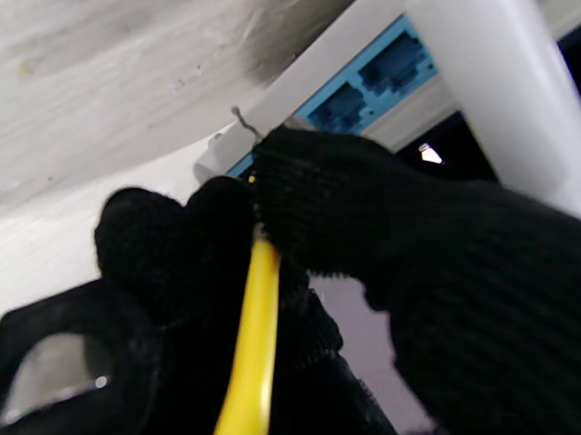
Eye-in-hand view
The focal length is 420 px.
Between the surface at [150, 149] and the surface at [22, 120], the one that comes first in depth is the surface at [22, 120].
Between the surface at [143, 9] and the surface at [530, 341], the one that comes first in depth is the surface at [530, 341].
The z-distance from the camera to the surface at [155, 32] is 10.1 cm.
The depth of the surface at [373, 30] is 10.4 cm.
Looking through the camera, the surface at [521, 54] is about 9.0 cm away.
